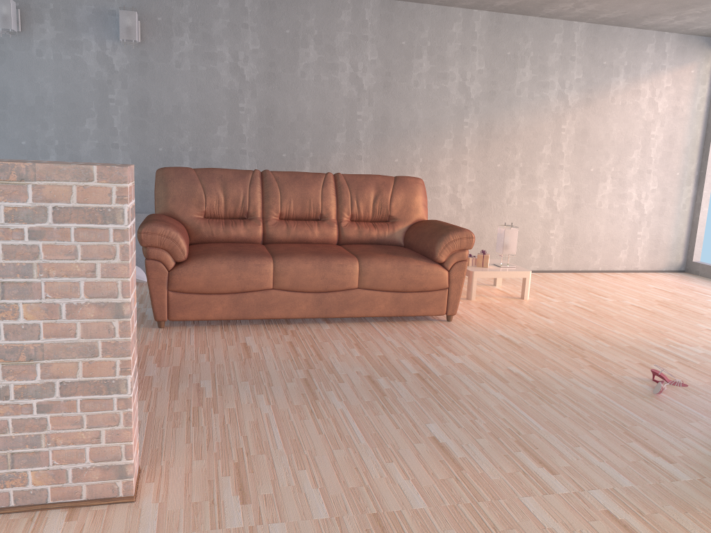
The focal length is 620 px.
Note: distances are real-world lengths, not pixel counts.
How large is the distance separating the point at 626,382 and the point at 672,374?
0.36 meters

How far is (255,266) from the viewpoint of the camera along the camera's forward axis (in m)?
3.84

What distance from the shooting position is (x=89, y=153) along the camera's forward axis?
509 centimetres

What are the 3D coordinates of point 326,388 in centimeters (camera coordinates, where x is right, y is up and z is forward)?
(-14, -59, 297)

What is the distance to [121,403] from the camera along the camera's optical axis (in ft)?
6.22

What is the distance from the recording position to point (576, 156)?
20.4ft

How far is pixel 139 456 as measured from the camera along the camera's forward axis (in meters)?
2.25

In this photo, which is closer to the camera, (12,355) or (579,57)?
(12,355)

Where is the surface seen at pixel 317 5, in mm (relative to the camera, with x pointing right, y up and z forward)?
(-327, 2250, 5315)

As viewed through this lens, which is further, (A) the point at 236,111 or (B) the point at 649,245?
(B) the point at 649,245

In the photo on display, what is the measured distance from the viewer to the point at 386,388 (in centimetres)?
301

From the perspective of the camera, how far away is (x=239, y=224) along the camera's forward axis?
4397 millimetres

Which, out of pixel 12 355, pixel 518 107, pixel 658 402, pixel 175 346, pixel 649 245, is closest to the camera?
pixel 12 355

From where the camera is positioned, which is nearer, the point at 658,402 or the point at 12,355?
the point at 12,355

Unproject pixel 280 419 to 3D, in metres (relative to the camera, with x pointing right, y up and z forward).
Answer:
(-0.32, -0.65, 2.61)

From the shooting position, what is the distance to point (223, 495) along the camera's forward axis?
6.63 feet

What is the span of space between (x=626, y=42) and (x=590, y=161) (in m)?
1.20

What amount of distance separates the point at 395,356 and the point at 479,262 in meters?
1.88

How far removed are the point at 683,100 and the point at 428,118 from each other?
283cm

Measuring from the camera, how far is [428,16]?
5572mm

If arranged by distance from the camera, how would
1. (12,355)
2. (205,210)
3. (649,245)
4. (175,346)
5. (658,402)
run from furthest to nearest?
(649,245)
(205,210)
(175,346)
(658,402)
(12,355)

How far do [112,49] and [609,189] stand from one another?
4913mm

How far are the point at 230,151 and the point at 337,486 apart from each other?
383 cm
